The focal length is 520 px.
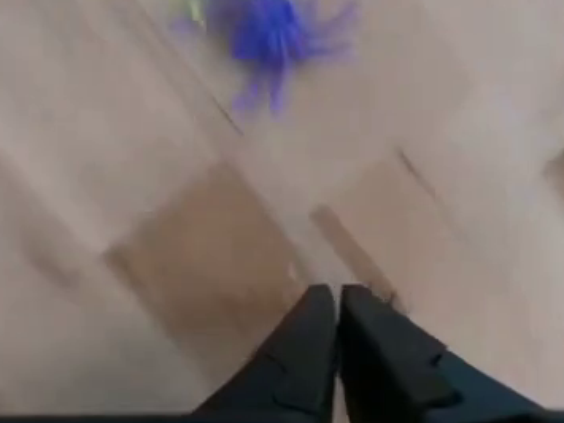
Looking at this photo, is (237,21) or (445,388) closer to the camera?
(445,388)

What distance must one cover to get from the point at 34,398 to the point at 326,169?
0.308 feet

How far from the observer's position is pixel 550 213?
0.118 m

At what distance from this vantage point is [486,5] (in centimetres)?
10.8

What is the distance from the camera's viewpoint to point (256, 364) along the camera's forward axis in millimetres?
69

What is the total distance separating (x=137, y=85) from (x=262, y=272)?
5.1 centimetres

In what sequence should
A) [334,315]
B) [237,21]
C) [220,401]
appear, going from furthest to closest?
1. [237,21]
2. [334,315]
3. [220,401]

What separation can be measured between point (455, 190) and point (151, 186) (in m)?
0.069

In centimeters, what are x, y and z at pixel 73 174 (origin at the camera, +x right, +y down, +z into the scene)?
(-4.7, -0.8, 11.8)

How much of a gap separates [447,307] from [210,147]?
0.068 m

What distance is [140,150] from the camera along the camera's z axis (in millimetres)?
116

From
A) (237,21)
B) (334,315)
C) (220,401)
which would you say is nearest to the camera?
(220,401)

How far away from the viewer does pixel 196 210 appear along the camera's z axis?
0.391ft

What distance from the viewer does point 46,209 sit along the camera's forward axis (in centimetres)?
12.0

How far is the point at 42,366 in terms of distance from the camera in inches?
5.07

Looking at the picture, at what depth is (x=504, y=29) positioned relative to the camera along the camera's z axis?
0.109 metres

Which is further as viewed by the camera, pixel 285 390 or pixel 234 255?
pixel 234 255

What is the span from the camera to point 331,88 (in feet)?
0.368

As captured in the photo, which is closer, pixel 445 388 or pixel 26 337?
pixel 445 388

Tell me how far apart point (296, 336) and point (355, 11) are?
0.069 m

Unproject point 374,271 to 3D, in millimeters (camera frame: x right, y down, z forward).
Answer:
(22, 14, 122)

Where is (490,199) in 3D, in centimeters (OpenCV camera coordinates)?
(4.8, -0.3, 11.7)

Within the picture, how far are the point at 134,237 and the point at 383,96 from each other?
65mm
